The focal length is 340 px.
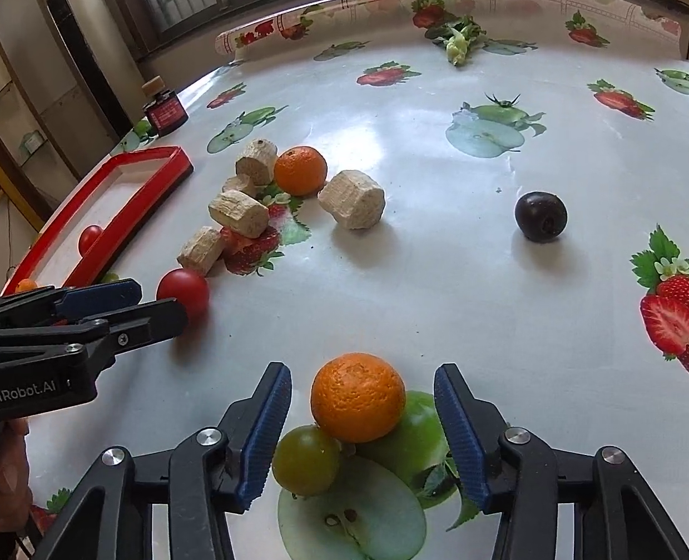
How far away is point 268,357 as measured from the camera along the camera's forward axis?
0.16 meters

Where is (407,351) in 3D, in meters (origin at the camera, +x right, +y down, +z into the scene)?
(0.028, 0.032, 0.147)

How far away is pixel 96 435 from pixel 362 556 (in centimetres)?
17.6

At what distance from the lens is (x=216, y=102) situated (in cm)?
46.2

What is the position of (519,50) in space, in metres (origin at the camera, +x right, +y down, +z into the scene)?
(0.228, -0.307, 0.336)

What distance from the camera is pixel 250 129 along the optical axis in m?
0.34

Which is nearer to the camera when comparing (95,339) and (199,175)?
(95,339)

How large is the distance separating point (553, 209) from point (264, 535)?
20.1cm

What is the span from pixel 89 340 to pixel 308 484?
9.8cm

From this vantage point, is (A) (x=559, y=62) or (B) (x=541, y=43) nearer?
(A) (x=559, y=62)

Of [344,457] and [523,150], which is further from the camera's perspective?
[523,150]

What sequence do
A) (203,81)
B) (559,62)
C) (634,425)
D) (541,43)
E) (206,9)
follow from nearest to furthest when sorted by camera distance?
(634,425) → (559,62) → (541,43) → (203,81) → (206,9)

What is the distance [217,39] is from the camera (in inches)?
20.71

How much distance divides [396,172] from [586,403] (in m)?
0.18

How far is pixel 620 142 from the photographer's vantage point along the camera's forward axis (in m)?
0.19

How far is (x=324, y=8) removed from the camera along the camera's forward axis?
1.447ft

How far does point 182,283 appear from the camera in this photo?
0.18 meters

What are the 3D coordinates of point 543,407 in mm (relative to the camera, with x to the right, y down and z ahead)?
(79, 51, 114)

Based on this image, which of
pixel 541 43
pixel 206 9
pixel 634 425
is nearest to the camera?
pixel 634 425

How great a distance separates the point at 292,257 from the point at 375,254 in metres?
0.05

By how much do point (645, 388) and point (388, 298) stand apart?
13.3 centimetres

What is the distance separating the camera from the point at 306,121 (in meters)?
0.31

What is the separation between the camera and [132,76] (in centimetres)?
146.1
